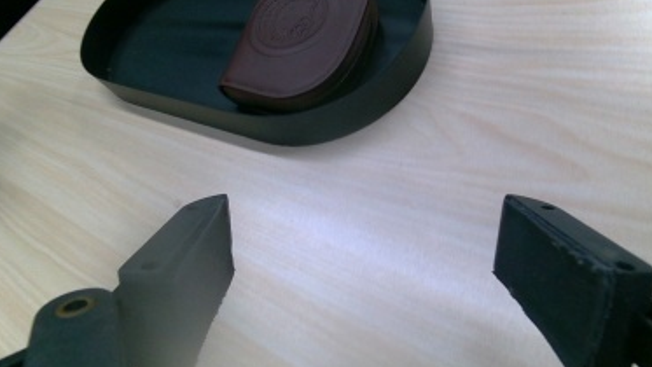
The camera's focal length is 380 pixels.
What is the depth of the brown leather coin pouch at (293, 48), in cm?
23.6
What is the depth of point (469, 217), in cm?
17.7
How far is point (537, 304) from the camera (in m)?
0.082
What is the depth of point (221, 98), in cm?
27.0
